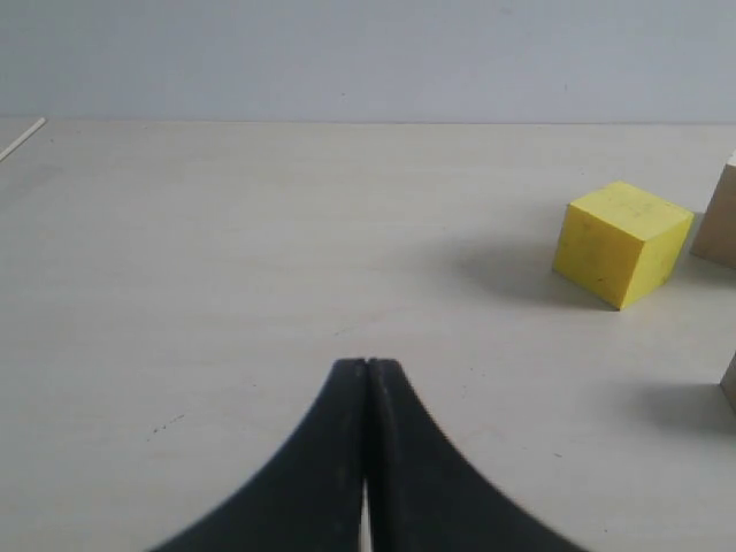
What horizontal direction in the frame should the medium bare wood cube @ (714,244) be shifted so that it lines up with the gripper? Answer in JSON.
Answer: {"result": "left"}
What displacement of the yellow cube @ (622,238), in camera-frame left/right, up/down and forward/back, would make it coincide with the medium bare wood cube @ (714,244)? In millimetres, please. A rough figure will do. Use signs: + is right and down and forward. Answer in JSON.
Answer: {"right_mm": 99, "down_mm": 3, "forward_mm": 65}
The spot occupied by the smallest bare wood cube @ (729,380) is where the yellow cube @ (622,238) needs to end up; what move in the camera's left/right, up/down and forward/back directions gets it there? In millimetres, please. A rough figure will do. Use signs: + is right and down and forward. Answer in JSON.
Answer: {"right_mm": 45, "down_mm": 84, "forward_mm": -38}
